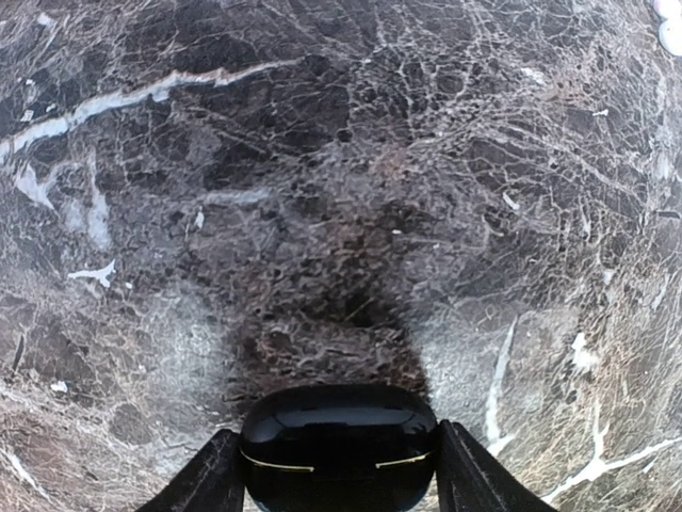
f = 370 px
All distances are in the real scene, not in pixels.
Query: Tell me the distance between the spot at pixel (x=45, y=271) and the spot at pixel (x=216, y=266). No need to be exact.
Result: 6 cm
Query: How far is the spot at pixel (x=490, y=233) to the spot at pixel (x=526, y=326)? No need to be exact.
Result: 3 cm
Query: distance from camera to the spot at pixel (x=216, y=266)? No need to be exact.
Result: 9 cm
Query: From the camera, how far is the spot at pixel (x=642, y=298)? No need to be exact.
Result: 10 cm
